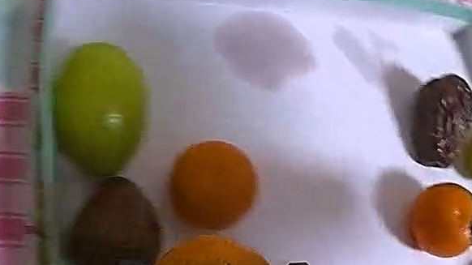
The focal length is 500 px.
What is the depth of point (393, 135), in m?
0.27
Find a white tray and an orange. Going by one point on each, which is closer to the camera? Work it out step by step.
White tray: at (296, 68), depth: about 26.2 cm
Orange: at (215, 181), depth: about 19.0 cm
Compare the depths: 19.0 < 26.2
Closer: orange
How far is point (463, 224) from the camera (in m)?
0.22
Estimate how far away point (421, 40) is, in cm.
31.2
